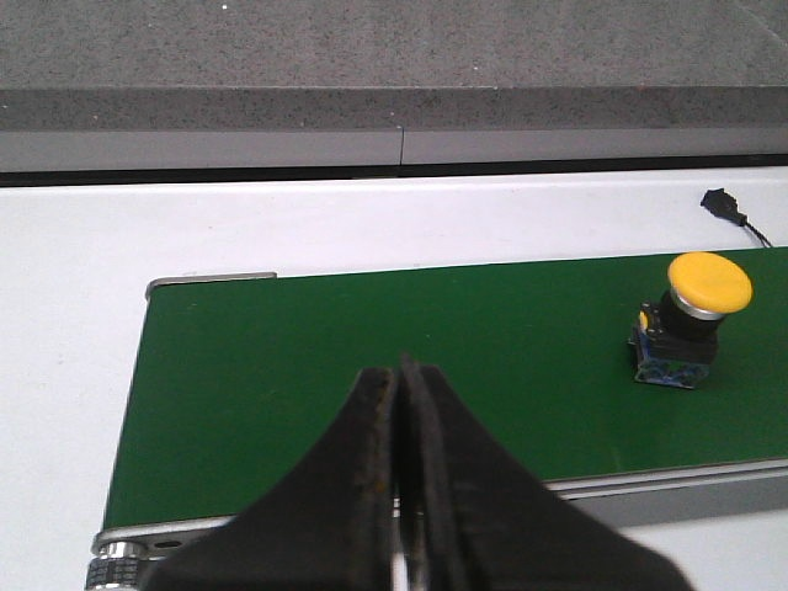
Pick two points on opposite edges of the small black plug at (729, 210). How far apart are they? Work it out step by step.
Physical size ≈ 4.3 cm
Edges: (706, 192), (745, 223)
Apparent size = √((745 − 706)² + (223 − 192)²) = 50 px
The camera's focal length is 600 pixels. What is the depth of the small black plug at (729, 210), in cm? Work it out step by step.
Distance = focal length × physical size ÷ apparent size = 600 × 4.3 ÷ 50 = 51.6 cm
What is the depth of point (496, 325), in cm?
36.4
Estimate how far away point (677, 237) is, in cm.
53.0
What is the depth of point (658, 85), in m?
0.52
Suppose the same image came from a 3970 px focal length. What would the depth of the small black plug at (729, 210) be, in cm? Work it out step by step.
Distance = focal length × physical size ÷ apparent size = 3970 × 4.3 ÷ 50 = 341.4 cm
